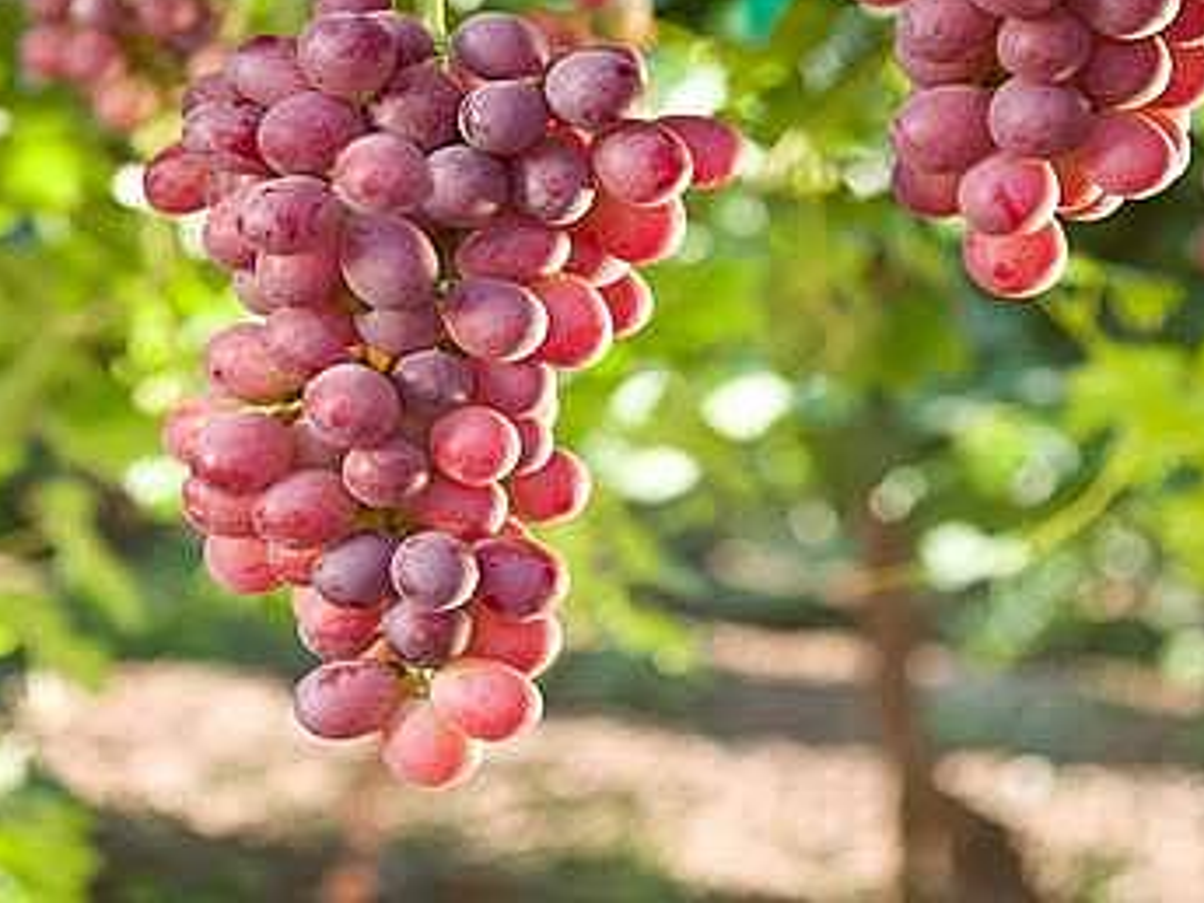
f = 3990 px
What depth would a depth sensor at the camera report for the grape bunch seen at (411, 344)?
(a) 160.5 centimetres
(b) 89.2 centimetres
(b) 89.2 centimetres
